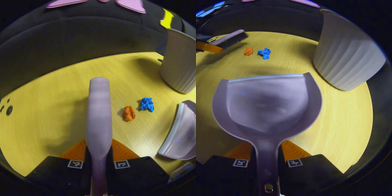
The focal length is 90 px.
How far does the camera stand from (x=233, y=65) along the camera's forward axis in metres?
0.210

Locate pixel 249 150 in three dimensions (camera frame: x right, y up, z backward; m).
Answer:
(-0.052, -0.080, -0.084)

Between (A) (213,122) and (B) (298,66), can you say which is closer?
(A) (213,122)

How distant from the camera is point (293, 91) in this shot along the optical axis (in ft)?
0.615

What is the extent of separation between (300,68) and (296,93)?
0.112 meters

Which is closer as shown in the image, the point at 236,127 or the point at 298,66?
the point at 236,127

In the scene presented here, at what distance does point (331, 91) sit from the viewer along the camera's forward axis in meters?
0.241

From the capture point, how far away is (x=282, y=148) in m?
0.100

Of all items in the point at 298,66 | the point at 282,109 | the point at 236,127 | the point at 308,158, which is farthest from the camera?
the point at 298,66

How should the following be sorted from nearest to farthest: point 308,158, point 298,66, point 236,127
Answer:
point 308,158 → point 236,127 → point 298,66

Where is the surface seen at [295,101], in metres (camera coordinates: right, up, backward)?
(0.004, -0.007, -0.184)

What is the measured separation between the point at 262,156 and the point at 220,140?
4.79 inches

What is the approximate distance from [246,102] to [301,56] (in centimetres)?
25.5

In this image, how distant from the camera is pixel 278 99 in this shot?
177 millimetres

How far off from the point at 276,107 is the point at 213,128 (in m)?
0.163

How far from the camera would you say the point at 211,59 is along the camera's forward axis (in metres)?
0.203

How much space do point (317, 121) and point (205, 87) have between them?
0.331 m

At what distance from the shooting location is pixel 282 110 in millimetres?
172

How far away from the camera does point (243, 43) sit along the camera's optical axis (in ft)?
0.902

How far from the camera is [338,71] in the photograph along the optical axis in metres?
0.193

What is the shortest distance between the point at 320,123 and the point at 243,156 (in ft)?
0.559

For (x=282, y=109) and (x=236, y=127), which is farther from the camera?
(x=282, y=109)

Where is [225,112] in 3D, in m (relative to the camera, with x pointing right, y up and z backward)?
(-0.134, -0.032, -0.130)
